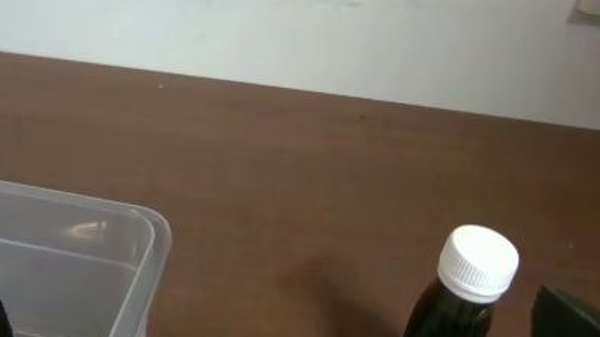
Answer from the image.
- Which one is less deep in the scene, the point at <146, 51> or the point at <545, 274>?
= point at <545, 274>
- From the camera, how far is the point at <105, 319> (metres)?
= 0.265
- Given the point at <483, 316> and the point at <91, 13>, return the one closer to the camera.
= point at <483, 316>
- Could you estimate how far the point at <214, 56> is from the camera (metres)?
= 0.601
- Tell me the distance from the camera to the point at <16, 220>. Answer in metres.
= 0.235
- Find the real distance, not the image one, between the point at <214, 56> and the point at <483, 316>. Answer in metres.
= 0.463
